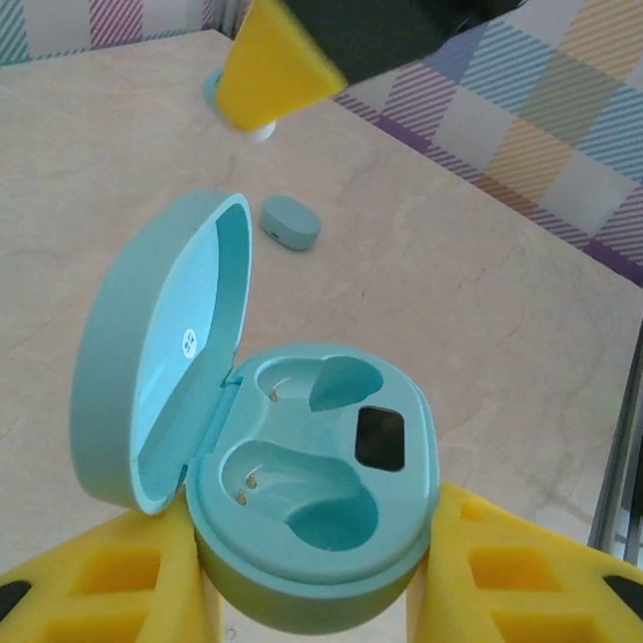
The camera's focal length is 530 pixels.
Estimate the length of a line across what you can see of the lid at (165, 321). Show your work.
True size ≈ 4.9 cm
Opposite edges: (109, 502), (207, 191)
Size in pixels = √((207 − 109)² + (502 − 191)²) = 326 px
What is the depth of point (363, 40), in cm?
15.1
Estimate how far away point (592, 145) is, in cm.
65.9
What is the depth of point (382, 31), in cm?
15.1
